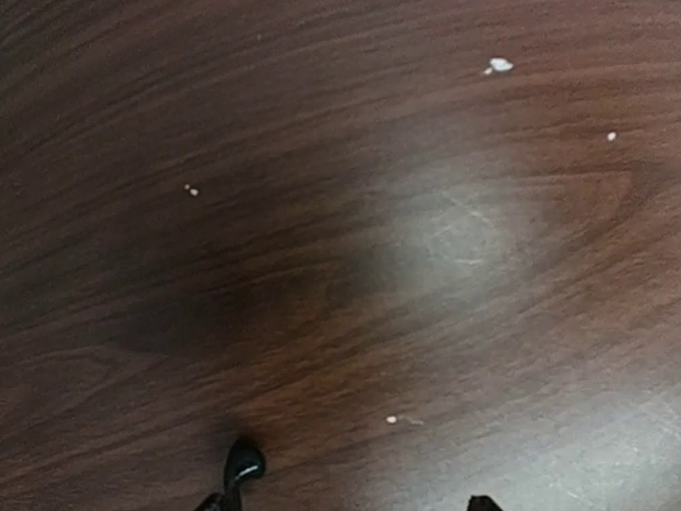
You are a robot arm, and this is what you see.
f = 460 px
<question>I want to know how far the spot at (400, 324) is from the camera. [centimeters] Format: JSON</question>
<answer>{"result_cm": 15.9}</answer>
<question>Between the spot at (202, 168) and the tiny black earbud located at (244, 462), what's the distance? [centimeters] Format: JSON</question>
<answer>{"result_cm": 10.5}</answer>
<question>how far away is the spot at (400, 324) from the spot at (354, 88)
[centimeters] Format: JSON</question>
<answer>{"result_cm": 8.7}</answer>
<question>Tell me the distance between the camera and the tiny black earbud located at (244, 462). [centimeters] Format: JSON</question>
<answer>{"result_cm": 14.5}</answer>
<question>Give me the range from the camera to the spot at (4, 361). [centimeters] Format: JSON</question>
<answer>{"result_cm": 15.5}</answer>
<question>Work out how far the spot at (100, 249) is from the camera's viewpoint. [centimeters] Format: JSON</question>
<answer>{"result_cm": 15.8}</answer>
